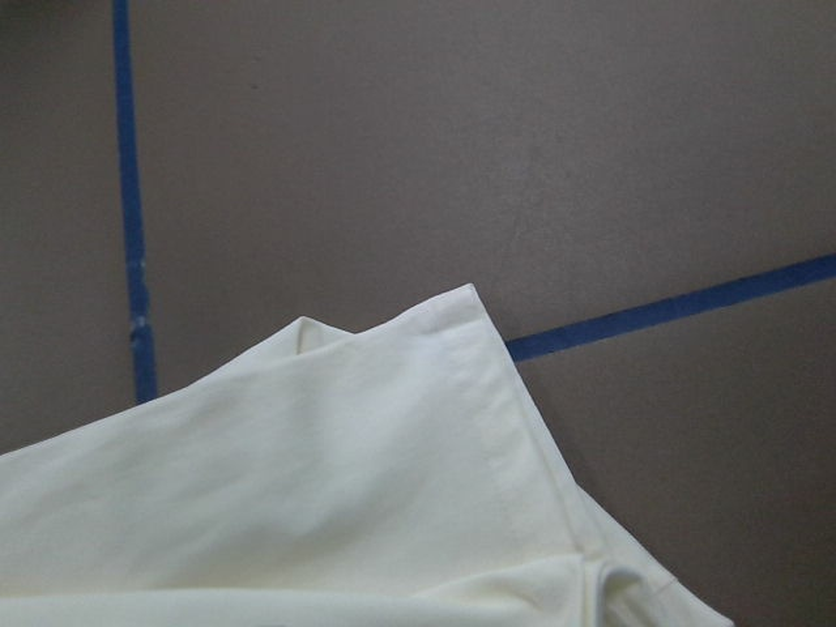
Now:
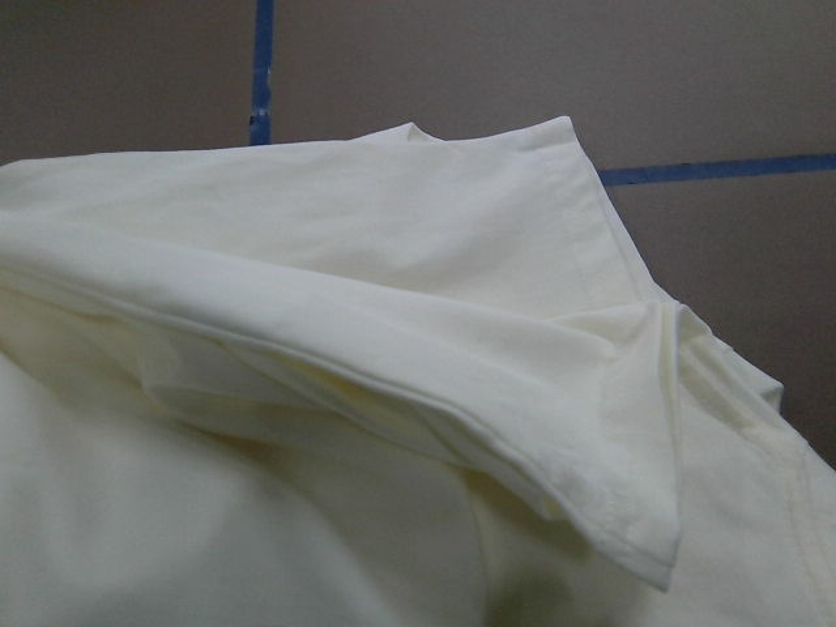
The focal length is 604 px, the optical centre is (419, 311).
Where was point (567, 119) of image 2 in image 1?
[471, 288]
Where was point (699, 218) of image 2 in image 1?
[630, 400]
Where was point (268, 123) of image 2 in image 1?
[150, 337]
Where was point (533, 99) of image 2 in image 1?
[436, 257]
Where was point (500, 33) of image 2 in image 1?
[396, 165]
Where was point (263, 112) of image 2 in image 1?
[143, 322]
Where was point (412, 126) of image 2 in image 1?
[304, 320]
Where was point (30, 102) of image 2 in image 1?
out of view
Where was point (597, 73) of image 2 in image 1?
[507, 207]
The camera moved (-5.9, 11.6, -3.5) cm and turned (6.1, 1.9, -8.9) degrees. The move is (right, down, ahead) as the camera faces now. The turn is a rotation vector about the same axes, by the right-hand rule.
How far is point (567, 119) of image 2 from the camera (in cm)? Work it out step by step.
Same point in image 1: (471, 288)
Lens distortion: small
Corrected for the turn = (471, 288) rotated by (-6.1, -1.9, 8.9) degrees = (449, 359)
Shift in y = 359 − 119 = 240 px
Pixels from centre = 359 − 311 = 48 px
Depth = (focal length × move down − pixels from centre × move ahead) / shift = (604 × 11.6 − 48 × (-3.5)) / 240 = (7006.4 − (-168)) / 240 = 7174.4 / 240 = 29.9 cm
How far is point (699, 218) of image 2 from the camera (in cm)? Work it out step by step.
Same point in image 1: (630, 400)
Lens distortion: small
Corrected for the turn = (630, 400) rotated by (-6.1, -1.9, 8.9) degrees = (591, 496)
Shift in y = 496 − 218 = 278 px
Pixels from centre = 496 − 311 = 185 px
Depth = (focal length × move down − pixels from centre × move ahead) / shift = (604 × 11.6 − 185 × (-3.5)) / 278 = (7006.4 − (-647.5)) / 278 = 7653.9 / 278 = 27.5 cm
